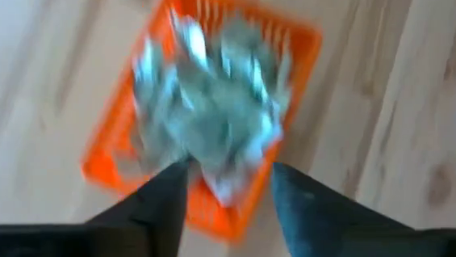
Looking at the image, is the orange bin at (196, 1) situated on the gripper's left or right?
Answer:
left
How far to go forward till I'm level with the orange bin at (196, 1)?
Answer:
about 10.8 centimeters
